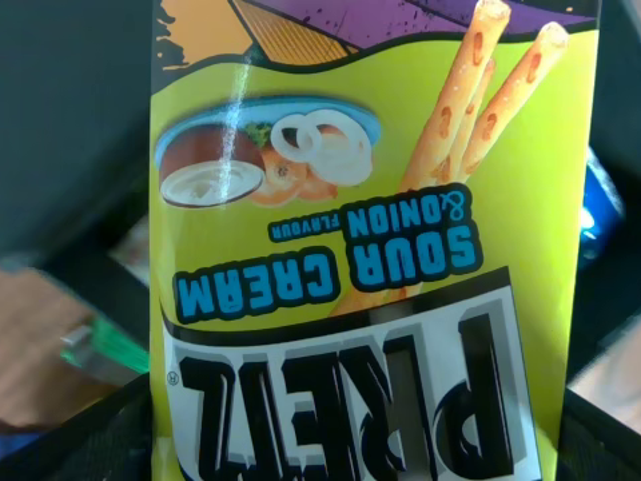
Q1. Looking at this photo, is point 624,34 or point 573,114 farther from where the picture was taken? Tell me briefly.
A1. Of the two, point 624,34 and point 573,114, the farther is point 624,34.

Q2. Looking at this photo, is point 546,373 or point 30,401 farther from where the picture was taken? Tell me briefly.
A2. Of the two, point 546,373 and point 30,401, the farther is point 30,401.

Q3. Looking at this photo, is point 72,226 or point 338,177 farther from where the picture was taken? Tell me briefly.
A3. Of the two, point 72,226 and point 338,177, the farther is point 72,226.

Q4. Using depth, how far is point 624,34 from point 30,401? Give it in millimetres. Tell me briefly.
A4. The straight-line distance between point 624,34 and point 30,401 is 304 mm.

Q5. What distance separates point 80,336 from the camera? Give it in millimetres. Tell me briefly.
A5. From where the picture was taken, point 80,336 is about 210 mm away.

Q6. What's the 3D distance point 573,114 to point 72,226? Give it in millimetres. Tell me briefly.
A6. The straight-line distance between point 573,114 and point 72,226 is 132 mm.

